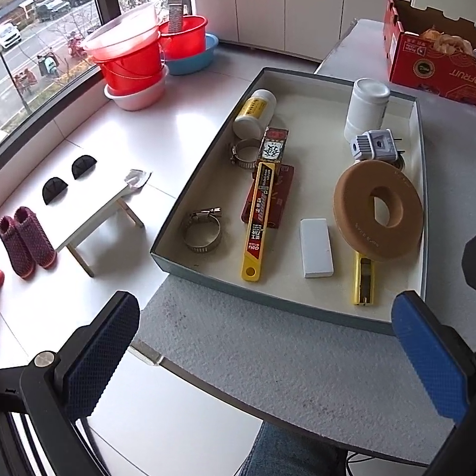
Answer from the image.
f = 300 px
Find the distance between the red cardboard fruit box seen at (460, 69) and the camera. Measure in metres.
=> I'd say 0.350 m.
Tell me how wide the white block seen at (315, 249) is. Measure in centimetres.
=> It measures about 2.5 cm.
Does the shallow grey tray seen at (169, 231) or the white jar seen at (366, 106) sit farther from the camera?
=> The white jar, I'd say.
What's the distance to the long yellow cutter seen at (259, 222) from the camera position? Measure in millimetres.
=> The camera is 244 mm from the long yellow cutter seen at (259, 222).
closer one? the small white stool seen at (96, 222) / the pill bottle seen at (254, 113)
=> The pill bottle is closest.
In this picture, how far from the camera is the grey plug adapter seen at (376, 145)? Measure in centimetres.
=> Somewhere near 25.8 cm.
